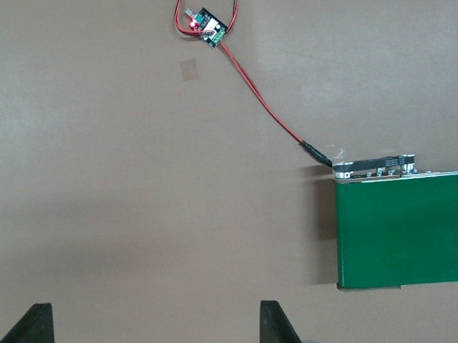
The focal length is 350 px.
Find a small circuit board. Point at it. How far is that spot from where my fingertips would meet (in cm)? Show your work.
Where the fingertips would meet: pixel (158, 310), depth ≈ 16.4 cm
Small circuit board: pixel (205, 21), depth ≈ 50.6 cm
Ahead = object depth − fingertip depth = 50.6 − 16.4 = 34.2 cm
Right of the fingertips ≈ 4.6 cm
Down from the fingertips ≈ -28.8 cm
Total distance = √(ahead² + right² + down²) = √(34.2² + 4.6² + (-28.8)²) = 44.9 cm
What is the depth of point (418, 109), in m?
0.52
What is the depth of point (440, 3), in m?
0.50
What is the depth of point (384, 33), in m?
0.51
